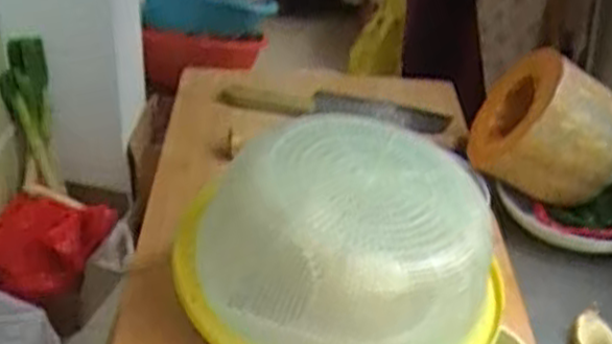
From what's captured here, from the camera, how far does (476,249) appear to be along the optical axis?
26.04 inches

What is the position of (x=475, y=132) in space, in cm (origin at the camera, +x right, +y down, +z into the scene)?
(19.9, -4.7, 97.4)

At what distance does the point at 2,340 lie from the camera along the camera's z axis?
1655mm

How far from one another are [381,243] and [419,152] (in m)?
0.130

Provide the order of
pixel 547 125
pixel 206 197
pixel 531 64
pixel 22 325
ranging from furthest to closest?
pixel 22 325
pixel 531 64
pixel 547 125
pixel 206 197

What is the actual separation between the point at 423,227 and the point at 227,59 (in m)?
1.947

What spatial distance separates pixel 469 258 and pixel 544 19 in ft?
2.370

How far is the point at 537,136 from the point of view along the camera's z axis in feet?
2.867

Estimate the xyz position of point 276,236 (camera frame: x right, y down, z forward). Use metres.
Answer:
(-0.023, 0.050, 0.641)

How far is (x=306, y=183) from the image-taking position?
2.206 ft

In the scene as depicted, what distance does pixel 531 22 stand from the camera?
50.79 inches

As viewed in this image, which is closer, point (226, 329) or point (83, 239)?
point (226, 329)

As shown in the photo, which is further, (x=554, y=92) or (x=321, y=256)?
(x=554, y=92)

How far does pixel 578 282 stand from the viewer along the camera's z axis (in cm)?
89.2

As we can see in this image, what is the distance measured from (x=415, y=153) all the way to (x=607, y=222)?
32.5 cm

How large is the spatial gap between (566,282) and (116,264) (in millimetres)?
1211

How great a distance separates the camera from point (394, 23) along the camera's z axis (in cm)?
157.0

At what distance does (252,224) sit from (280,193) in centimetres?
3.5

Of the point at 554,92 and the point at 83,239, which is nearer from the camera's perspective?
the point at 554,92

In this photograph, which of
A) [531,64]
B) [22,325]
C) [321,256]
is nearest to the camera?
[321,256]

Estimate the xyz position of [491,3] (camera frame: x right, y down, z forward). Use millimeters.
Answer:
(282, -256, 1267)

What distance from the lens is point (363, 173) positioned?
2.246 feet

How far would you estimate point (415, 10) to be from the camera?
55.16 inches
